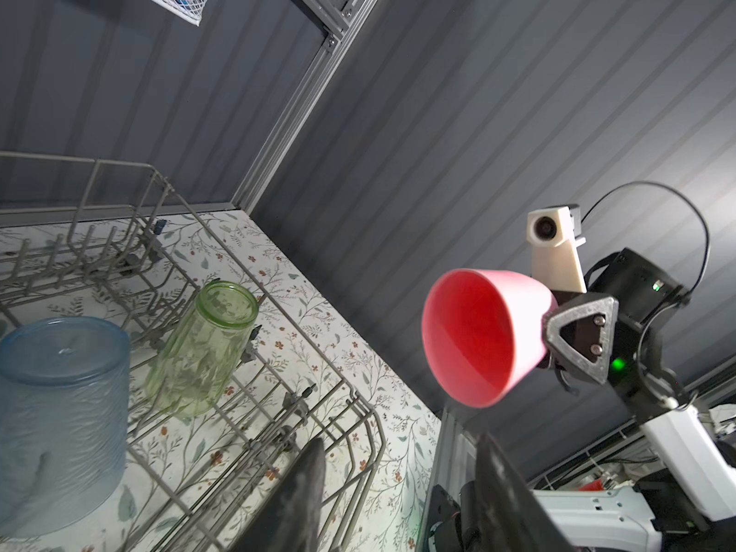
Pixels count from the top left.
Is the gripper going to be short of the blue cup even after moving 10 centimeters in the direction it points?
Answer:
nope
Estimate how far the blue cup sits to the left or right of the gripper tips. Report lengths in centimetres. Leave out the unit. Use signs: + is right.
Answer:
-21.9
